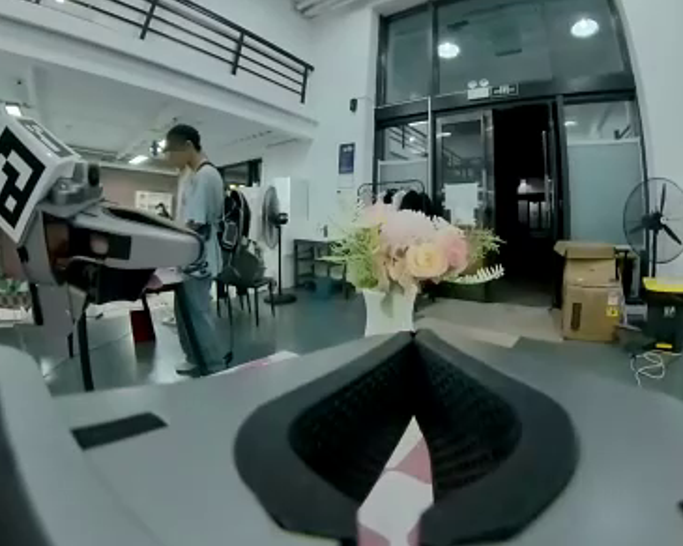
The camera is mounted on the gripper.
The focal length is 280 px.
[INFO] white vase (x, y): 392,309
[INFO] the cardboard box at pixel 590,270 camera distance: 1.91 metres
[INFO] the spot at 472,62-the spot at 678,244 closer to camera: The spot at 678,244
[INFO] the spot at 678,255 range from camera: 1.37 metres
